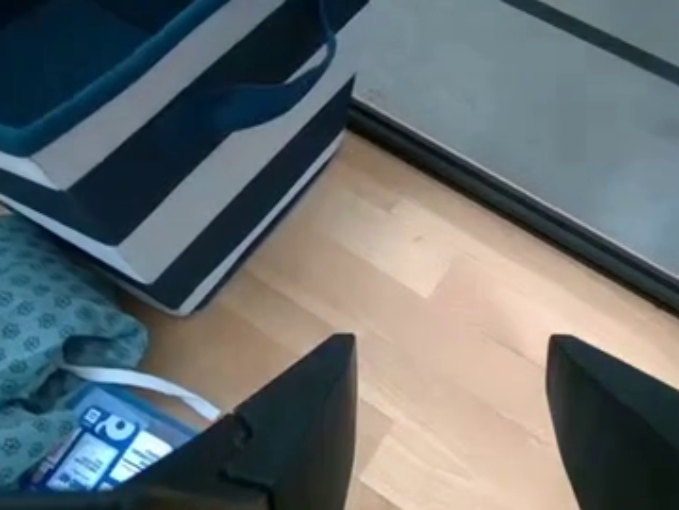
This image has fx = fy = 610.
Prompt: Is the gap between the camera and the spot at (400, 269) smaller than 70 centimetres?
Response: Yes.

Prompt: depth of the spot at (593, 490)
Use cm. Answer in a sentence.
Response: The spot at (593, 490) lies at roughly 8.4 centimetres from the camera.

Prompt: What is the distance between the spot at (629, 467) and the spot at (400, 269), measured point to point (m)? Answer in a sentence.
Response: The actual distance between the spot at (629, 467) and the spot at (400, 269) is close to 0.420 metres.

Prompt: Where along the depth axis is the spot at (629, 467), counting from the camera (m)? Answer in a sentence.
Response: Relative to the camera, the spot at (629, 467) sits at a depth of 0.074 metres.

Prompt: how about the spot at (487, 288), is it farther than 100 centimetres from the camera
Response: No.

